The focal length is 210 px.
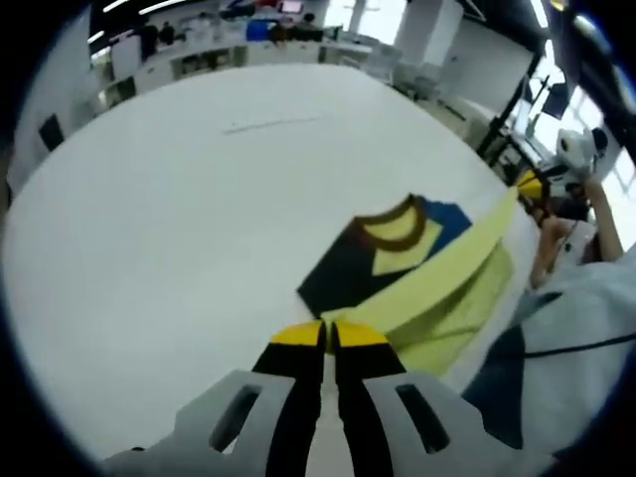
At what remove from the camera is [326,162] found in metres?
0.34

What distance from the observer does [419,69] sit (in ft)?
7.69

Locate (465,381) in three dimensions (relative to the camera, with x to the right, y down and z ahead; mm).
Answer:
(181, 191, 176)

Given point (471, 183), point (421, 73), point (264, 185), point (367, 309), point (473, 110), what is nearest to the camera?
point (367, 309)

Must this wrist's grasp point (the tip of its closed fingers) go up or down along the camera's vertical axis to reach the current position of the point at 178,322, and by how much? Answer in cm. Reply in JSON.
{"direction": "down", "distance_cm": 4.3}

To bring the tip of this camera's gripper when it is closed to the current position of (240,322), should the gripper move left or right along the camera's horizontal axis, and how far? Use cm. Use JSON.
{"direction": "left", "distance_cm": 8.2}

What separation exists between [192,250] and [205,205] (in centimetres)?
7.0

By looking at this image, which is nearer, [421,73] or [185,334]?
[185,334]

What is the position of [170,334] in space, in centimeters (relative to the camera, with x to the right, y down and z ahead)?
(-16.3, 10.6, 15.7)

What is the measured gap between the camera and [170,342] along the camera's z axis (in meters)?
0.15

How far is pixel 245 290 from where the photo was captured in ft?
0.67

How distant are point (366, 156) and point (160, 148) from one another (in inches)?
16.36

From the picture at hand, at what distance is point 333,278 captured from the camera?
0.23m

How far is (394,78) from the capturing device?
265.1 centimetres

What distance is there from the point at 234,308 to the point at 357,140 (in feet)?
1.24

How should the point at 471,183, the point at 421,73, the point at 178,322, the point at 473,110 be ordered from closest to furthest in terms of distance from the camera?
the point at 178,322
the point at 471,183
the point at 473,110
the point at 421,73

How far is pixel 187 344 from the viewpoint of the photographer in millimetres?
158

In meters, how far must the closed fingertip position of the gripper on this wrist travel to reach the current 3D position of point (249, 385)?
0.08

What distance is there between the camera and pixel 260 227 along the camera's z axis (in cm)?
25.1

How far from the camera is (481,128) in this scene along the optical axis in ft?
4.64

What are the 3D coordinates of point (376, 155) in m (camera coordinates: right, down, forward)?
(0.098, -0.152, 0.385)

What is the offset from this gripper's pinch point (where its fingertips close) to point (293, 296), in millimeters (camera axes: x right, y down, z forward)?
(-31, 15, 88)

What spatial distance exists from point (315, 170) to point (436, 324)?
282 millimetres

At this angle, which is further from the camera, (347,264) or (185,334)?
(347,264)

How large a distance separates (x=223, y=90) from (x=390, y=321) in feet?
2.29

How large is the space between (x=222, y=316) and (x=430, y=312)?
0.23m

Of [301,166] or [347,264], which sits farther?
[301,166]
